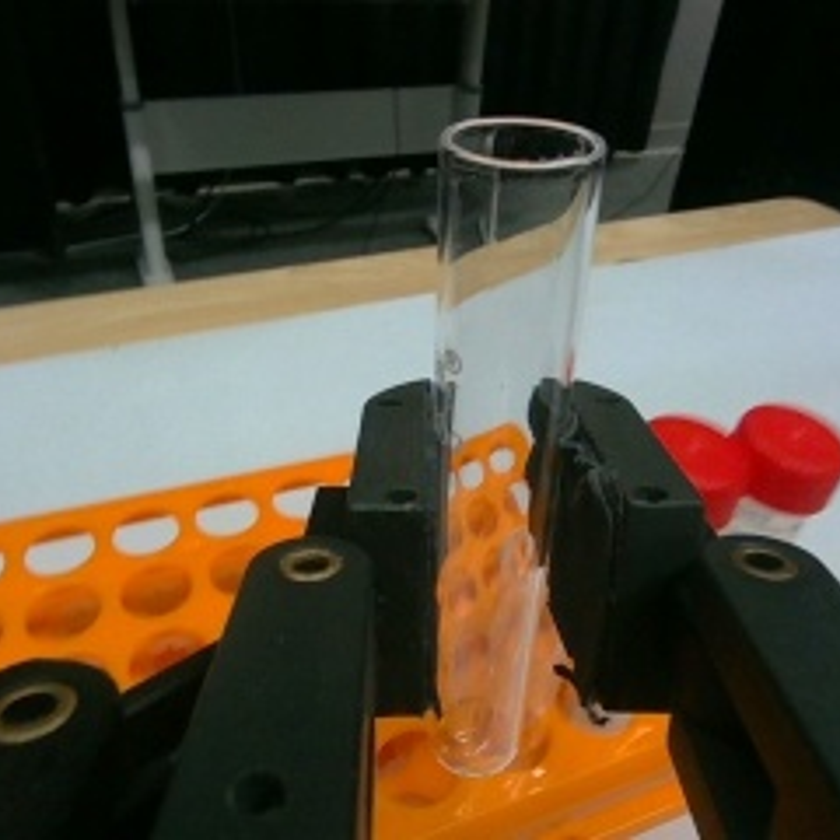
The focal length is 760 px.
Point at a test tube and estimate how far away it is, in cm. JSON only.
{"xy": [495, 575], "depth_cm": 8.4}
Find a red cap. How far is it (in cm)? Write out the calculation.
Position in the image: (792, 446)
Edge pixels: (735, 432), (838, 483)
Size in the image = √((838 - 735)² + (483 - 432)²) = 115 px
Real size ≈ 2.0 cm
Distance from the camera = focal length × real size / size in the image = 760 × 2.0 / 115 = 13.2 cm
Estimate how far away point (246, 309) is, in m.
0.445
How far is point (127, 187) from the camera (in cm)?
202.9
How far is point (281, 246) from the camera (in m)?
1.904
